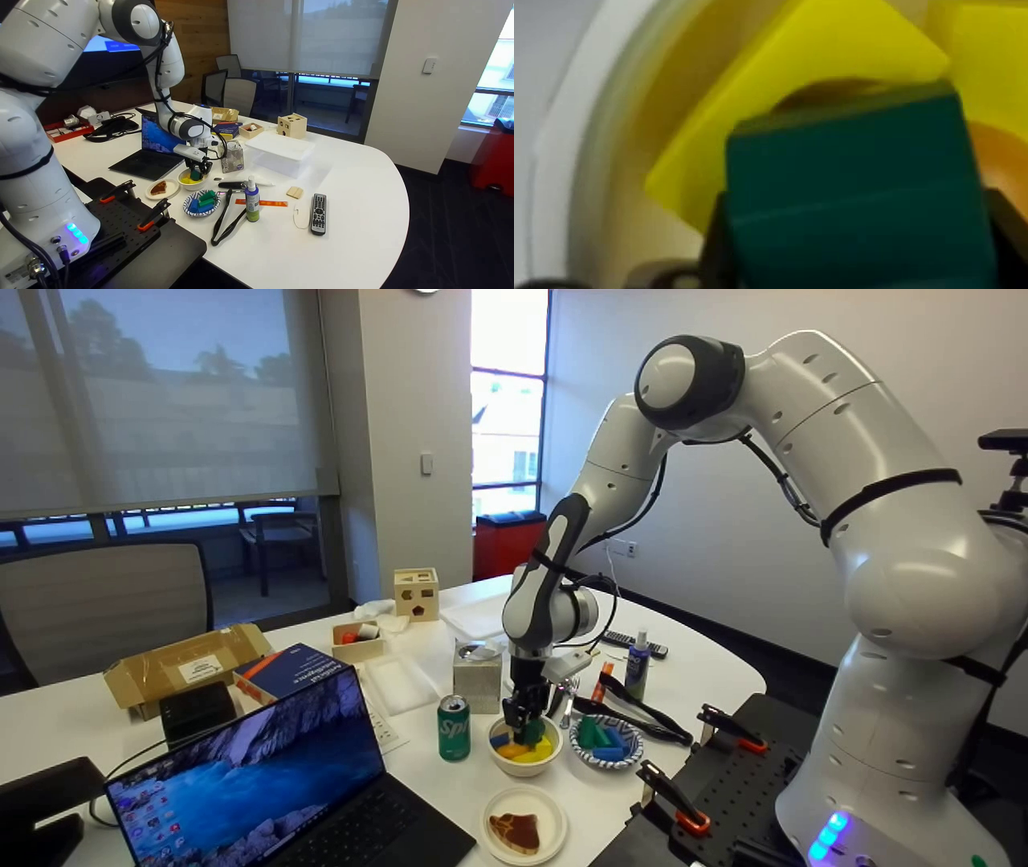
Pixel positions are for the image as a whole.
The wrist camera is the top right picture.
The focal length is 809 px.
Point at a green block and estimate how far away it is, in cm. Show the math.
Pixel: (858, 207)
Opposite edges: (730, 240), (983, 191)
Apparent span = √((983 − 730)² + (240 − 191)²) = 258 px
Actual span ≈ 4.4 cm
Depth = focal length × actual span / apparent span = 809 × 4.4 / 258 = 13.8 cm
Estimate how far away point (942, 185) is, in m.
0.14
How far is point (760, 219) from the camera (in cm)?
14.1
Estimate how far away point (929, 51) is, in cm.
16.2
